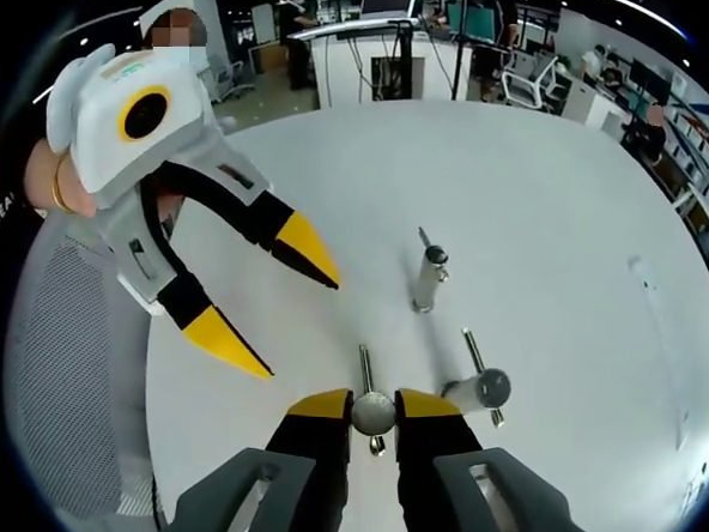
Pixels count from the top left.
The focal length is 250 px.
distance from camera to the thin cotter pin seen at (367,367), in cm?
approx. 16 centimeters
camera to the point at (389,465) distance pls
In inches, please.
approx. 5 inches
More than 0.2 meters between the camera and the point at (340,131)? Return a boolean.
true
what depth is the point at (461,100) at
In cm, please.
approx. 160 centimeters
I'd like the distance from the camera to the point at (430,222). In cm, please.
approx. 23 centimeters
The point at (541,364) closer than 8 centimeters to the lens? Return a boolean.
false
